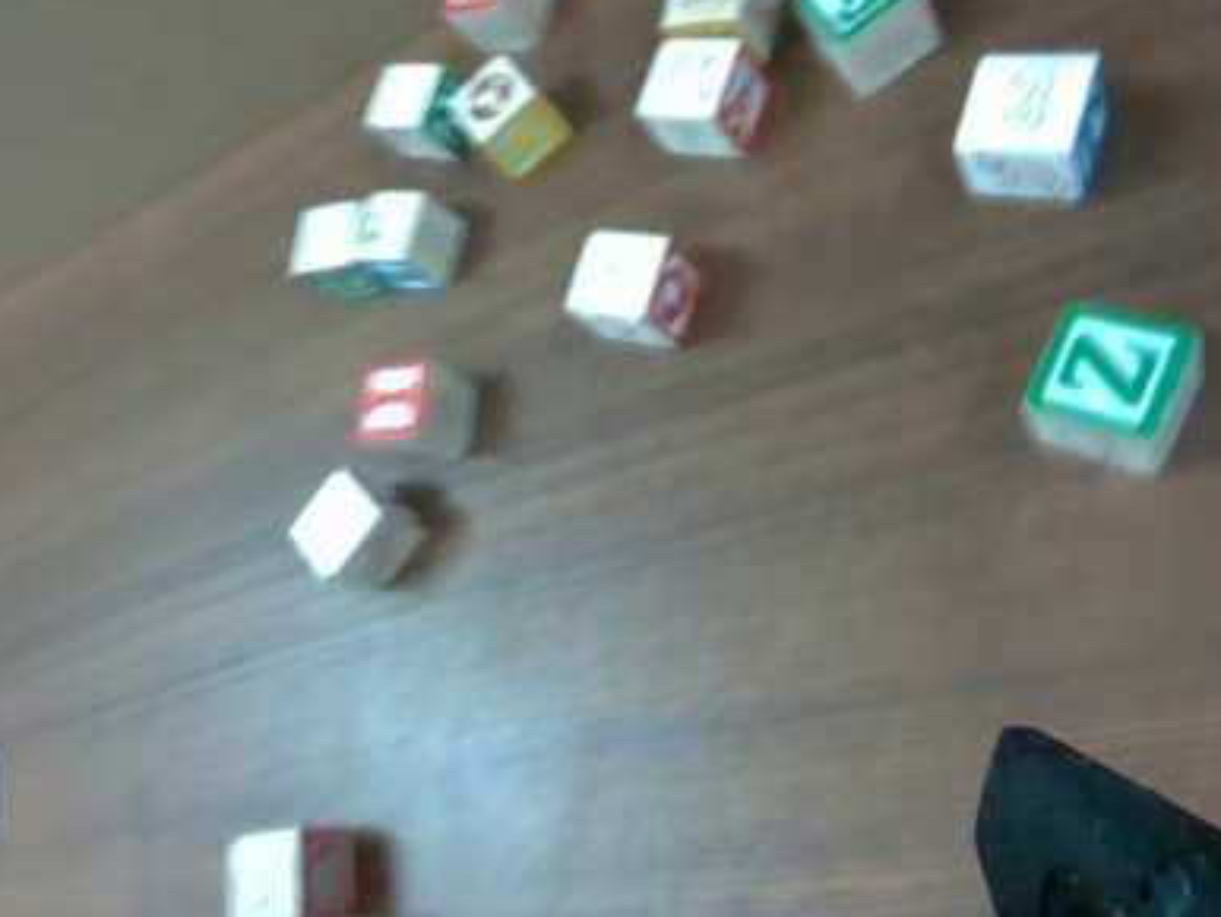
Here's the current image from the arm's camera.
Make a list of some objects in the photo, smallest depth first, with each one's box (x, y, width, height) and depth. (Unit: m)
- wooden letter block: [1022, 304, 180, 170], 0.246 m
- wooden letter block: [955, 54, 155, 148], 0.280 m
- wooden letter block: [566, 231, 136, 117], 0.335 m
- wooden letter block: [636, 38, 133, 120], 0.348 m
- wooden letter block: [288, 471, 136, 120], 0.368 m
- wooden letter block: [354, 357, 124, 105], 0.373 m
- wooden letter block: [452, 57, 121, 120], 0.398 m
- wooden letter block: [351, 190, 114, 104], 0.407 m
- wooden letter block: [364, 63, 104, 98], 0.429 m
- wooden letter block: [288, 202, 98, 95], 0.430 m

